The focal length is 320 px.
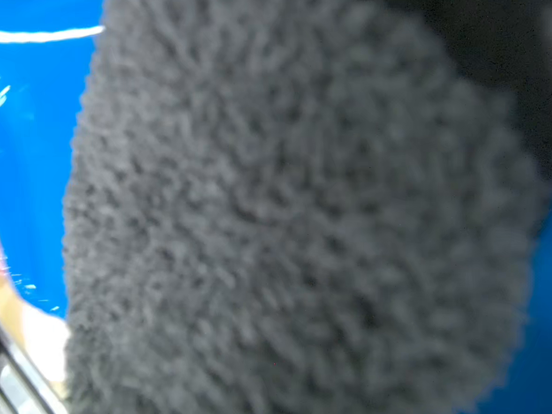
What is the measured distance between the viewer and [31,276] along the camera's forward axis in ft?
0.507

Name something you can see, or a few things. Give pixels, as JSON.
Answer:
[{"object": "cloth", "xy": [296, 229]}]

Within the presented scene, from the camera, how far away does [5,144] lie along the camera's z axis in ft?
0.471

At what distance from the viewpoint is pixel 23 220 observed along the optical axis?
149 millimetres

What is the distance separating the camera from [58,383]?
162 mm

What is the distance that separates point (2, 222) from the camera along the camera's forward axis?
0.508ft

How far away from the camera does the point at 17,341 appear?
0.169m

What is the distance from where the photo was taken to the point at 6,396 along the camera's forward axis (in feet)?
0.584
